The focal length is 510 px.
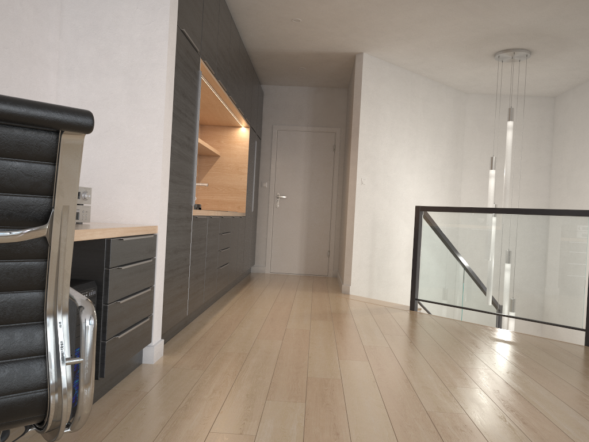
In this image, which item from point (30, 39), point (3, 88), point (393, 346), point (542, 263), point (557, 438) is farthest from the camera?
point (542, 263)

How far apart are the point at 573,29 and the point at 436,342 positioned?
3.25 metres

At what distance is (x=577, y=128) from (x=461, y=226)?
312 centimetres

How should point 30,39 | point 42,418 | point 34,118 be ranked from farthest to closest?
point 30,39, point 42,418, point 34,118

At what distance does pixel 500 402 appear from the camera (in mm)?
2452

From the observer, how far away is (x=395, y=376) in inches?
109

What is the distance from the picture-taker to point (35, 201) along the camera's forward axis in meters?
0.85

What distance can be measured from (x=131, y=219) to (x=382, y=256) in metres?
3.83

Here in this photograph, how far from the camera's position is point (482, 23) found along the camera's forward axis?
4682mm

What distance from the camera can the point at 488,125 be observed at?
719 centimetres

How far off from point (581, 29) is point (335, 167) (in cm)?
345

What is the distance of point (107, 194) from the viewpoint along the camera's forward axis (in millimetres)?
2777

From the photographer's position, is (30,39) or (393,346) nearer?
(30,39)

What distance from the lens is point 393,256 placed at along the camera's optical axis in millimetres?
6212

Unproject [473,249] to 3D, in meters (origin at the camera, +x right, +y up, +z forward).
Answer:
(1.56, -0.25, 4.45)

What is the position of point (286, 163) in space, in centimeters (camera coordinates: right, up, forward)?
(-11, 82, 732)

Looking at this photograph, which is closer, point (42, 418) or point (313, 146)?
point (42, 418)

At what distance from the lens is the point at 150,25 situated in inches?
109

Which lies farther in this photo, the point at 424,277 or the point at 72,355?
the point at 424,277

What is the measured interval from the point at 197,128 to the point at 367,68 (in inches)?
114

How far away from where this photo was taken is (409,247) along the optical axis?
21.1 feet

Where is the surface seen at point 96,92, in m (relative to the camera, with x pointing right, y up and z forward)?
(-1.08, 0.70, 2.78)

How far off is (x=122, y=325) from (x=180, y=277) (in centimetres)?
97
